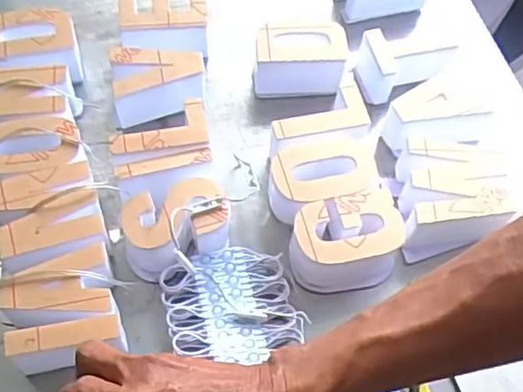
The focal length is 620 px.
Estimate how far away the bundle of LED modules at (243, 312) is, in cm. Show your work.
Endpoints: (165, 318), (307, 318)
Real size: about 11.2 cm
Size in pixels = 307 - 165 = 142 px
Depth = focal length * real size / size in pixels = 620 * 11.2 / 142 = 48.9 cm
